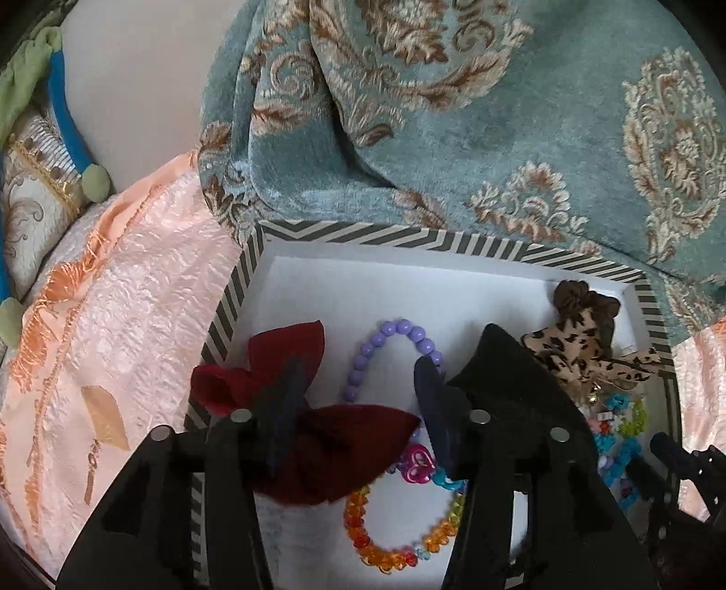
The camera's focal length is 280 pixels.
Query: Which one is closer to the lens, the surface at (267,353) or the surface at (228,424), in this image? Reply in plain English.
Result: Of the surface at (267,353) and the surface at (228,424), the camera is closer to the surface at (228,424).
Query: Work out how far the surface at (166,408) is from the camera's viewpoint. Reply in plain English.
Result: The camera sees the surface at (166,408) at a depth of 0.142 m.
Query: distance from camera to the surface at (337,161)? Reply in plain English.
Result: The photo places the surface at (337,161) at a depth of 0.218 m.
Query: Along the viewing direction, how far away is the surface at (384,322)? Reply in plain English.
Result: The estimated depth of the surface at (384,322) from the camera is 0.167 m.
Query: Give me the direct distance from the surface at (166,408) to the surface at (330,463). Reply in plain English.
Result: As the crow flies, the surface at (166,408) to the surface at (330,463) is 0.131 m.
